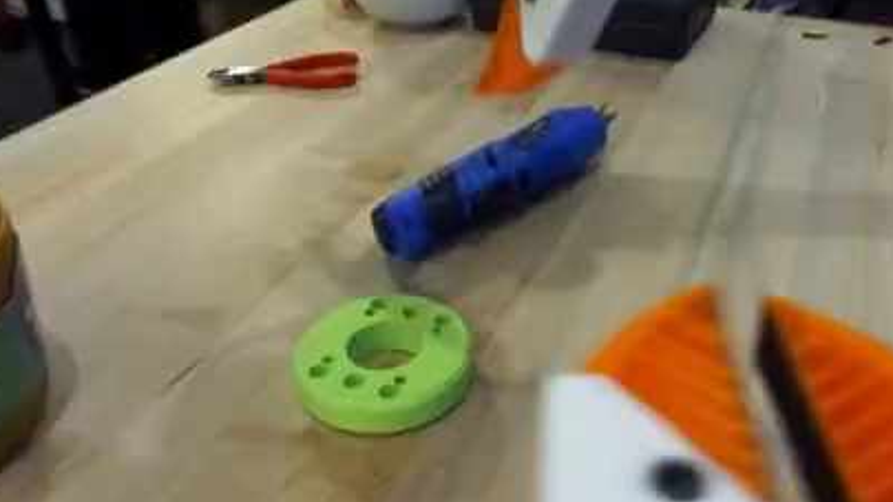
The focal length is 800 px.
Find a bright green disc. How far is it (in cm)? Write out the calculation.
Location: (385, 348)
Edge pixels: (295, 363), (471, 363)
Size in pixels = 471 − 295 = 176 px
Physical size ≈ 8.6 cm
Distance from the camera = focal length × physical size ÷ size in pixels = 800 × 8.6 ÷ 176 = 39.1 cm
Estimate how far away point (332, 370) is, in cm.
38.8
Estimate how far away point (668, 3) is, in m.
0.759
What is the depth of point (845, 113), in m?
0.694
